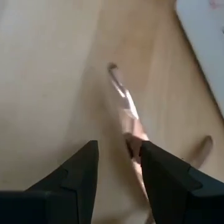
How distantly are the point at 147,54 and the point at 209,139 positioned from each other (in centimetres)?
9.3

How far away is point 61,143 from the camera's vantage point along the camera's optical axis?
10.0 centimetres

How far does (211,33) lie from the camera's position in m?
0.15

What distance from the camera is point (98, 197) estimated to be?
10.9cm

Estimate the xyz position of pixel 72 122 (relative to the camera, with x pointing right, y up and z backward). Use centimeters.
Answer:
(-2.1, -0.6, -10.5)

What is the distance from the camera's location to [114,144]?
11.8 cm

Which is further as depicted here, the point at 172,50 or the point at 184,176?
the point at 172,50

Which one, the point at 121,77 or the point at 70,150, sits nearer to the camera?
the point at 70,150

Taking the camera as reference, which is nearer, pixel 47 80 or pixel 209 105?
pixel 47 80

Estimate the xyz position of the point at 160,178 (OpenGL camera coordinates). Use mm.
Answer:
(20, -27, -82)

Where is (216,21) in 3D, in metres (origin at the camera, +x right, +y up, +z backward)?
(0.072, 0.062, -0.141)

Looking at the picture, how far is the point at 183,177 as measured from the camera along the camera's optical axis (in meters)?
0.07

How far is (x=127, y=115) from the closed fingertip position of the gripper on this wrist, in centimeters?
2.4

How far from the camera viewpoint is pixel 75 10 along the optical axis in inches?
4.44

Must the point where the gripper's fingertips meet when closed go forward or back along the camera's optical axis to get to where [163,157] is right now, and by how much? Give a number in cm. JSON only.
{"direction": "back", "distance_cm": 2.7}

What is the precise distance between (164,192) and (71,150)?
0.05 meters

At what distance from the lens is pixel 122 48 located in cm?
13.0

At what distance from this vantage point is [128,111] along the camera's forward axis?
0.13 meters

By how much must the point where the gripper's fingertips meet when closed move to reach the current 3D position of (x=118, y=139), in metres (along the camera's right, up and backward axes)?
(-0.002, 0.004, -0.010)

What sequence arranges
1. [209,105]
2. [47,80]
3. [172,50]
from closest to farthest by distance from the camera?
[47,80] < [172,50] < [209,105]

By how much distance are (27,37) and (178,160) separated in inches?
3.46

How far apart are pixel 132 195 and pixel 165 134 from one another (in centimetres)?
4.9

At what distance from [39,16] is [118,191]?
104 mm

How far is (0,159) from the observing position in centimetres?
8.4

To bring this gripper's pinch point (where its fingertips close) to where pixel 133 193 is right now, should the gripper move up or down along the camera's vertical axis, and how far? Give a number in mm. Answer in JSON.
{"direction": "down", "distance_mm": 30}

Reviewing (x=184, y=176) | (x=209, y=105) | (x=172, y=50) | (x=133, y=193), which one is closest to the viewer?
(x=184, y=176)

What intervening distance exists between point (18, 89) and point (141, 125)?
7.6 centimetres
